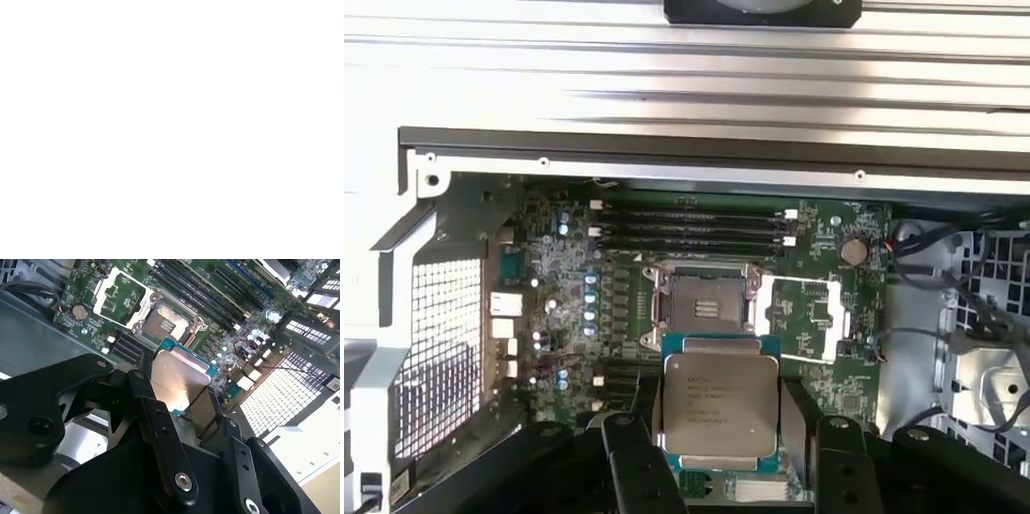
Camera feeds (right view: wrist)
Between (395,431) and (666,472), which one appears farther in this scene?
(395,431)

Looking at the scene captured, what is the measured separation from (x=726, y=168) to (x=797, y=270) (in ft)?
0.577

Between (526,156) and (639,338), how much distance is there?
19.3 cm

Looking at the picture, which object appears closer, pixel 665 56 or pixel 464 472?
pixel 464 472

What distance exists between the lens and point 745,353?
159 millimetres

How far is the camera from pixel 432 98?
180 mm

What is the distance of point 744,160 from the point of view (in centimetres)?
18.5

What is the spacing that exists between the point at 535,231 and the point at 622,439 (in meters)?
0.266

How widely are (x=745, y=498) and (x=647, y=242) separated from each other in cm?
22.5

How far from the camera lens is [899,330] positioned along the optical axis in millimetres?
354

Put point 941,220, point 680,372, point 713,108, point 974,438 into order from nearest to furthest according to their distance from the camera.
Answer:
point 680,372 → point 713,108 → point 974,438 → point 941,220

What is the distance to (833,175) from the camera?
0.605 feet

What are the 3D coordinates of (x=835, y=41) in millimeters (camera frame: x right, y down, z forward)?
(62, -93, 177)

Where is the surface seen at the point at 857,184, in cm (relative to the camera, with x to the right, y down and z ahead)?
(7.4, -3.4, 18.5)

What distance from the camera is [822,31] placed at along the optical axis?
0.177 m

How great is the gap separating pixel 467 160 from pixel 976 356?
0.993 feet

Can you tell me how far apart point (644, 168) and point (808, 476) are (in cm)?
13.1

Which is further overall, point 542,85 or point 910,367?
point 910,367

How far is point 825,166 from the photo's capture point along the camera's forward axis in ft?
0.607

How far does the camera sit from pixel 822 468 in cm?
9.0

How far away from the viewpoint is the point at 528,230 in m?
0.337

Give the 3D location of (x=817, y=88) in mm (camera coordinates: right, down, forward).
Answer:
(55, -74, 180)

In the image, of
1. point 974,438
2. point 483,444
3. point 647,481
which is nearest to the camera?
point 647,481
